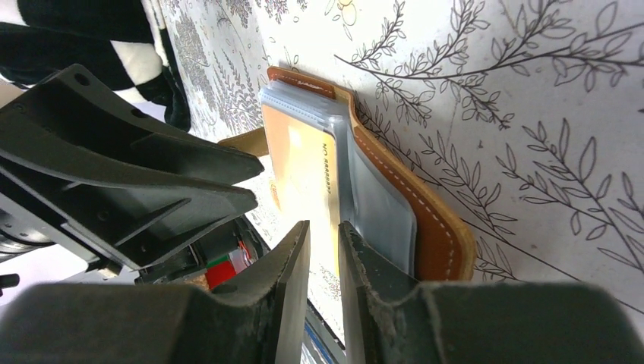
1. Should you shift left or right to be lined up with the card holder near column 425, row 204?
right
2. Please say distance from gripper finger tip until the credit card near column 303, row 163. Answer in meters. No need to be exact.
0.03
